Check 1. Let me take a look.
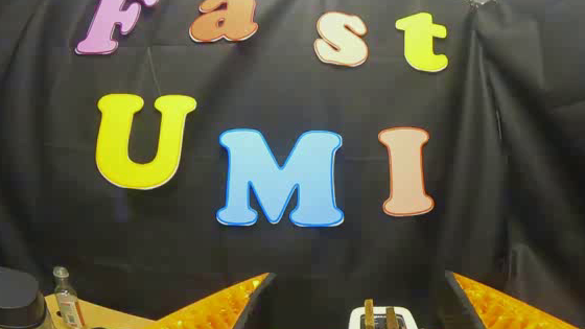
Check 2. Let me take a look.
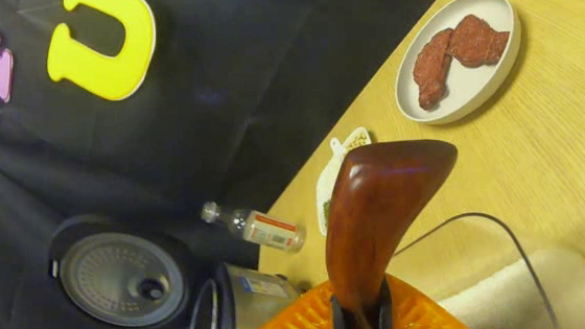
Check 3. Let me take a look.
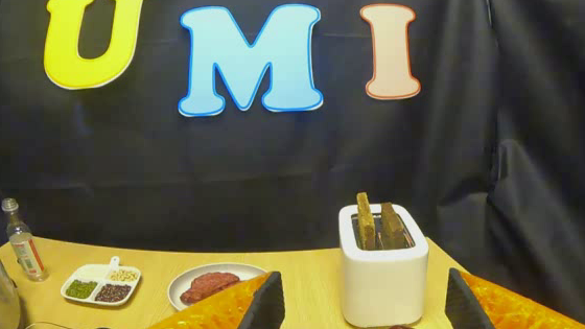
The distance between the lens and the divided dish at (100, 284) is 57.7 cm.
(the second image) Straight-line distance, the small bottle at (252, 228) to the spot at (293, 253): 11.4 cm.
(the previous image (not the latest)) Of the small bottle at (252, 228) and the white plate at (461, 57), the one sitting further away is the small bottle.
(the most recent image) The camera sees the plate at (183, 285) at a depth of 60.7 cm.
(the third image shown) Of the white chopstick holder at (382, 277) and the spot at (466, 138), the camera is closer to the white chopstick holder at (382, 277).
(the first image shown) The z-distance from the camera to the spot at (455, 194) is 104.1 cm.
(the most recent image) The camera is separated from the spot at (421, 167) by 99.4 cm.
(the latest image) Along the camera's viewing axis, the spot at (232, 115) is 87.6 cm out.
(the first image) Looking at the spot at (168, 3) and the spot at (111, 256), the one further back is the spot at (168, 3).
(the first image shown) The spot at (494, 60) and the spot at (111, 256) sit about 161.3 cm from each other.
